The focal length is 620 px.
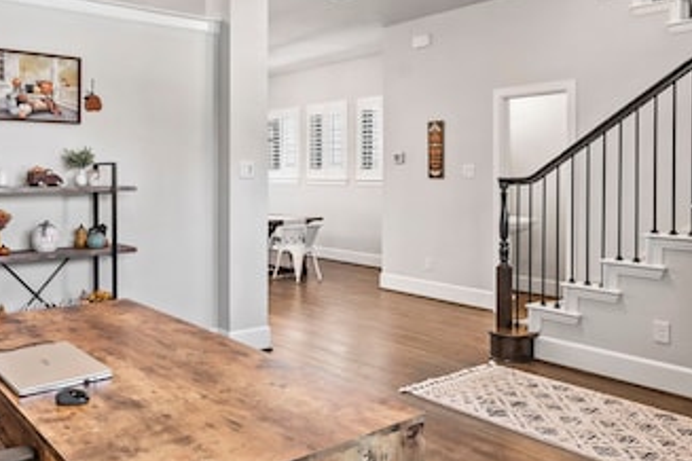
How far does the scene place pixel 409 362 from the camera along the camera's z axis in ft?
14.9

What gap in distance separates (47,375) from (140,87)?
9.53 ft

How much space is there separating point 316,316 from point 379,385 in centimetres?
188

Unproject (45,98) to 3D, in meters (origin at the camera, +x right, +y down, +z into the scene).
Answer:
(-1.92, -0.84, 3.67)

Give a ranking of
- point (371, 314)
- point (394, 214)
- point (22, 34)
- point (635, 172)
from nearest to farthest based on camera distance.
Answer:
point (22, 34) → point (635, 172) → point (371, 314) → point (394, 214)

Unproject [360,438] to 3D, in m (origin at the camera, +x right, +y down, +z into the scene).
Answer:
(0.02, 0.47, 1.49)

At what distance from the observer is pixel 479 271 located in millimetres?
6391

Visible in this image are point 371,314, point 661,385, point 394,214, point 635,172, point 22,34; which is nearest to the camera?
point 22,34

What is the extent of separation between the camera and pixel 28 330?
7.07 ft

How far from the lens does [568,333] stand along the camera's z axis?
15.2 ft

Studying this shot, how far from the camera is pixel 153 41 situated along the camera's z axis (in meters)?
4.16

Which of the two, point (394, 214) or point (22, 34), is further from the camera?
point (394, 214)

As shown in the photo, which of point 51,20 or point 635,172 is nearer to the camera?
point 51,20

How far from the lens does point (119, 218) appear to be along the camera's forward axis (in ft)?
13.5

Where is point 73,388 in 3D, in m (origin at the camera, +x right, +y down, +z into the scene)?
(-0.74, 0.42, 1.63)

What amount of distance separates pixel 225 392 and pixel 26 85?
2.82m

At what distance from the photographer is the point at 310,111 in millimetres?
9558

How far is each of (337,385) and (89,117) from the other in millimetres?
2939

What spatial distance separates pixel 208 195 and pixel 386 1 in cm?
283

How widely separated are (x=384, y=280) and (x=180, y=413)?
5.75 metres

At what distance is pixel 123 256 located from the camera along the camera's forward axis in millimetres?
4164

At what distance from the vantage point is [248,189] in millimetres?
4638

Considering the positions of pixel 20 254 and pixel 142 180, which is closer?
pixel 20 254
